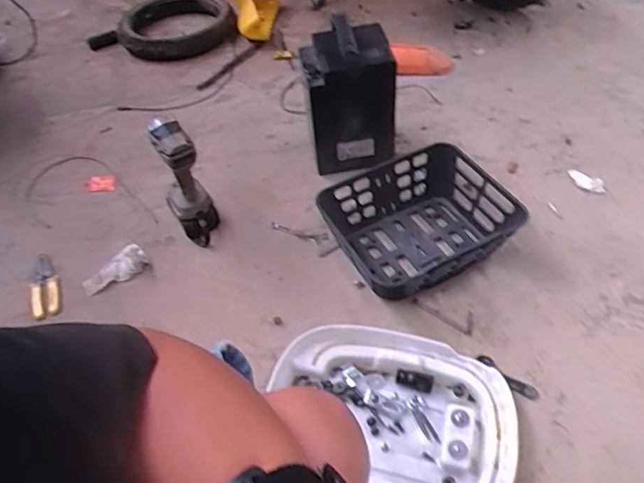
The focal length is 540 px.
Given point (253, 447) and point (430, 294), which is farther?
point (430, 294)

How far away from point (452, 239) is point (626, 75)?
78.0 cm

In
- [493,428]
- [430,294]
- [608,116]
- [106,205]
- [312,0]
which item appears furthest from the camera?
[312,0]

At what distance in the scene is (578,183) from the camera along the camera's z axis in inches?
46.71

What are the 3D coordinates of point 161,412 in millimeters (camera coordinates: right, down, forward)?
(-90, 96, 302)

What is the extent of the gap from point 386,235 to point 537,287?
0.996ft

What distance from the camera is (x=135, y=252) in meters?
1.053

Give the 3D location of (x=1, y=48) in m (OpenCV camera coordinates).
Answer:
(-0.917, -0.552, 1.498)

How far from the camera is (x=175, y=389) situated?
312 millimetres

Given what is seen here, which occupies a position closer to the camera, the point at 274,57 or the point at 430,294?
the point at 430,294

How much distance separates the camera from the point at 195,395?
308mm

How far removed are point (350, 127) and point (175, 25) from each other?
29.31 inches

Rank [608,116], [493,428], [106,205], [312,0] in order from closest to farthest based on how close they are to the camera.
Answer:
[493,428], [106,205], [608,116], [312,0]

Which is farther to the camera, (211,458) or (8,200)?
(8,200)

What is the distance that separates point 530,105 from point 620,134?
0.723ft

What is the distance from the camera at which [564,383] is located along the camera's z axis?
88.2cm

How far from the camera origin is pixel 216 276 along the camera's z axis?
1.040 metres

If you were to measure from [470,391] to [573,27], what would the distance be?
128.6 centimetres

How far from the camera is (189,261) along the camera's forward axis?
1.062 meters

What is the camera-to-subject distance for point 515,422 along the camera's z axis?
2.686 ft

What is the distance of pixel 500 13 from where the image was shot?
173.2 cm

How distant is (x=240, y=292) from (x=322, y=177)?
345mm

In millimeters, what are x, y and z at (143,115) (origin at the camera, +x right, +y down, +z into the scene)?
(-452, -318, 1340)
